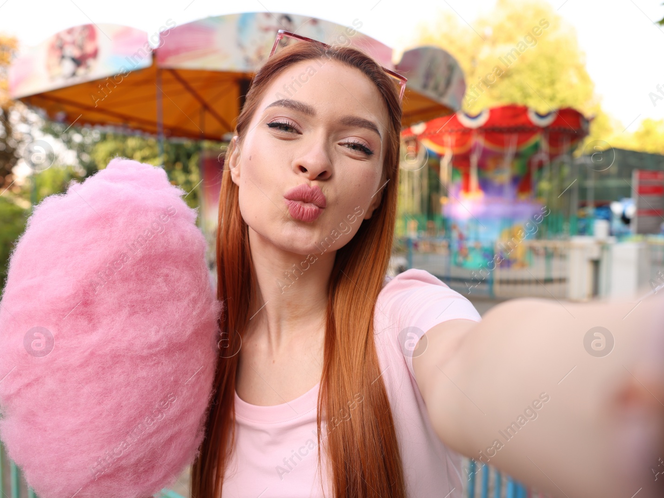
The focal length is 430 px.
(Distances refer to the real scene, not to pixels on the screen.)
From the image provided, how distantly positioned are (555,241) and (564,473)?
9.16 meters

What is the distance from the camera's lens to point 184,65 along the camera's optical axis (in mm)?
3720

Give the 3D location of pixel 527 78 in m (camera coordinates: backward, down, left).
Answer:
(-17.04, -6.69, -7.65)

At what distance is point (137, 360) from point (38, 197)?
8063 millimetres

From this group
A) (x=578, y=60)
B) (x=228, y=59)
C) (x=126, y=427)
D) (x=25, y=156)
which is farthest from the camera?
(x=578, y=60)

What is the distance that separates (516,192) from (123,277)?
12.4 m

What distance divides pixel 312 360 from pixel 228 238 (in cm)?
43

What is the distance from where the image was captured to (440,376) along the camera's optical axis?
0.64 m

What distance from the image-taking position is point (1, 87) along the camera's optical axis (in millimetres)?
9984

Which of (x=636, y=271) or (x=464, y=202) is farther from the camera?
(x=464, y=202)

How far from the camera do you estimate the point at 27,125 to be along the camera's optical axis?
10377 millimetres

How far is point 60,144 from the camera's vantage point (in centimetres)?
1101

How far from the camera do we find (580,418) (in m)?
0.37

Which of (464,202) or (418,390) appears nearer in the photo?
(418,390)

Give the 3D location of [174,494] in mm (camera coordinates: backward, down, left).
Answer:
(-1251, 724, 464)

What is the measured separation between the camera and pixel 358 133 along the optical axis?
3.18 feet

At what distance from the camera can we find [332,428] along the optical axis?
36.6 inches

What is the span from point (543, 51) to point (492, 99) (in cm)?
240

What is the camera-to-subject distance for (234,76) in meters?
5.28

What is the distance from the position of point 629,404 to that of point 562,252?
28.6ft

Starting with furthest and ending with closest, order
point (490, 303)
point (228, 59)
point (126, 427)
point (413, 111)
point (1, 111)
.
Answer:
point (1, 111)
point (490, 303)
point (413, 111)
point (228, 59)
point (126, 427)

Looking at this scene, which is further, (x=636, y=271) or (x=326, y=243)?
(x=636, y=271)

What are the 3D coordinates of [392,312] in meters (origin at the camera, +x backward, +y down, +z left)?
(-0.99, 0.15, -0.14)
